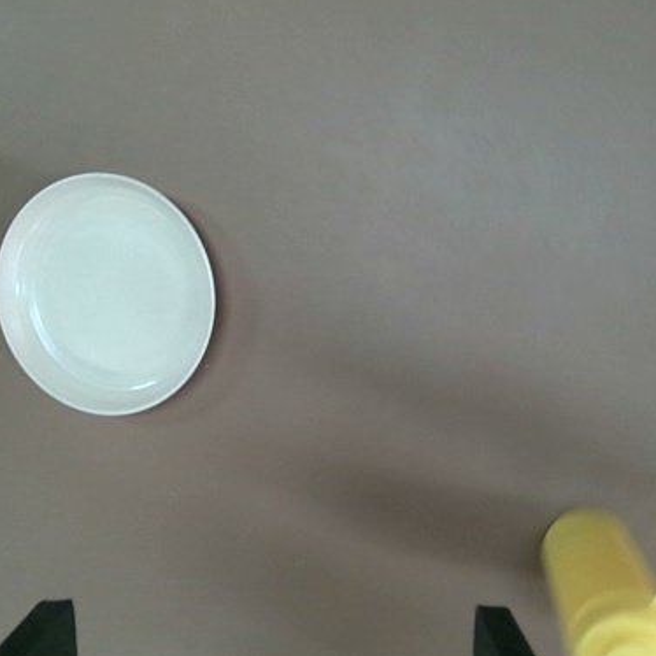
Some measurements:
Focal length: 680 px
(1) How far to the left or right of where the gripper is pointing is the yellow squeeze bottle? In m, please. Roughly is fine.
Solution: 0.15 meters to the right, approximately.
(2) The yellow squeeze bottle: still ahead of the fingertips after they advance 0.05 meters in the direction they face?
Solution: Yes.
